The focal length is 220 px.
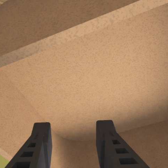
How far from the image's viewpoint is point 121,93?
0.265 metres

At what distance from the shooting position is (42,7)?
0.140 meters

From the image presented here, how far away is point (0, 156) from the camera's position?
1973 millimetres

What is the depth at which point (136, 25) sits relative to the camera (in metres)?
0.202

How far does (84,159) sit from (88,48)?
6.65 inches

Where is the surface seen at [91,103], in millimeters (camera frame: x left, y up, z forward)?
(-9, -23, 272)

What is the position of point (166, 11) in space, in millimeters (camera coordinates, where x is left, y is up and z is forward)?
(-72, 63, 196)

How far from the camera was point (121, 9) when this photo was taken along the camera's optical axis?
0.106 metres

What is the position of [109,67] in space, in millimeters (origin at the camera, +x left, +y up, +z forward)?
(-26, 17, 234)

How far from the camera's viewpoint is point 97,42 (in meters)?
0.211

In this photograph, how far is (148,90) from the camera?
265 millimetres

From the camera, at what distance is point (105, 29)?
20.2cm

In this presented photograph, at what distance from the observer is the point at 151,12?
19.5 cm
